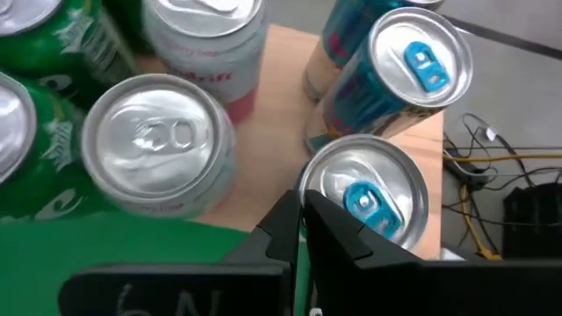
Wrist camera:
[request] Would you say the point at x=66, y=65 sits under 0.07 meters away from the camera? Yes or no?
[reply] No
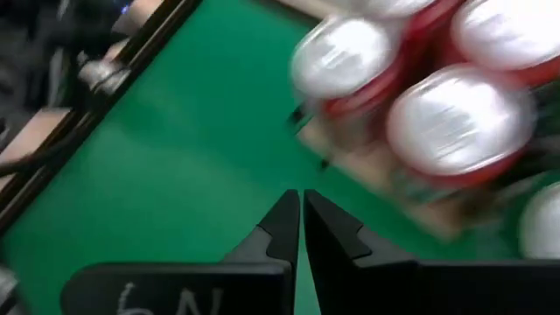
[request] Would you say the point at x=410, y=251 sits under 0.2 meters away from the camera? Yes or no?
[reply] No
